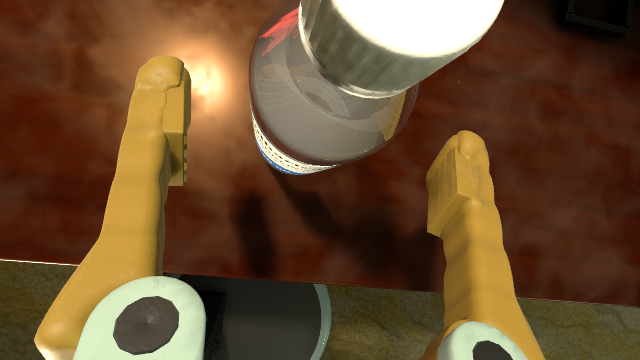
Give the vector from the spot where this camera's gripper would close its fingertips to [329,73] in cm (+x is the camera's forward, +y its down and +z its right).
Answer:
(-6.4, -0.1, 0.1)

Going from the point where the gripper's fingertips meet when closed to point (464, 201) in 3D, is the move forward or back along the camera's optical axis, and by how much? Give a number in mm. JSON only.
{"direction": "back", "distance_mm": 27}

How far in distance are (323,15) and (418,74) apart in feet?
0.067

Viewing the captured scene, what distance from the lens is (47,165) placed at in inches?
8.34

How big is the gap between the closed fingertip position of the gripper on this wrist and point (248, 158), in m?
0.113

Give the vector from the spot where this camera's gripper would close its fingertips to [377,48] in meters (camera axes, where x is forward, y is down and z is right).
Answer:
(-0.082, 0.001, 0.008)

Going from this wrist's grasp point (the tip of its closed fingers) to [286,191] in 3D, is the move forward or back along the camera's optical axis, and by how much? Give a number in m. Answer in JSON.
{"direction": "forward", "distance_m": 0.105}

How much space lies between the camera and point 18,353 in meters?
0.861

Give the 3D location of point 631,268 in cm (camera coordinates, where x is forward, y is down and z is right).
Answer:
(29.1, 7.9, 27.7)

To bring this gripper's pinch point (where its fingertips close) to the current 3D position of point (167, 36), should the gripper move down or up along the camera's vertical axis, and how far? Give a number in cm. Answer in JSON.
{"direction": "up", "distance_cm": 7.7}

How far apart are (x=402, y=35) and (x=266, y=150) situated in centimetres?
11.9

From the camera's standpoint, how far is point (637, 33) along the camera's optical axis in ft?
0.974

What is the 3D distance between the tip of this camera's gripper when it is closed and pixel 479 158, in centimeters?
6.2

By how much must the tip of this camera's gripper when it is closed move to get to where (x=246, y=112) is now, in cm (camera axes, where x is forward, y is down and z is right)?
(10.1, -2.6, -5.3)

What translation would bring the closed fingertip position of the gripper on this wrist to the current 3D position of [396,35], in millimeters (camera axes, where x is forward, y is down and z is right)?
(-83, 0, 11)

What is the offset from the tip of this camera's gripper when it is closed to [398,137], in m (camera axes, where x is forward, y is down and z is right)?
(0.121, -0.011, 0.060)

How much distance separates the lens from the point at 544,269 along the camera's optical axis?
275 mm

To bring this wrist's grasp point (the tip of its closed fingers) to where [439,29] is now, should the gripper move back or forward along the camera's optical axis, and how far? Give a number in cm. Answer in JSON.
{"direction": "back", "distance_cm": 8.2}

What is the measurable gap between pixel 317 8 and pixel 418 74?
22 millimetres

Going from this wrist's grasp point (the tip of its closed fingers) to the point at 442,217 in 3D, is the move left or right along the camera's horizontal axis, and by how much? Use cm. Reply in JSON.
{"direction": "right", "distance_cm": 4.2}
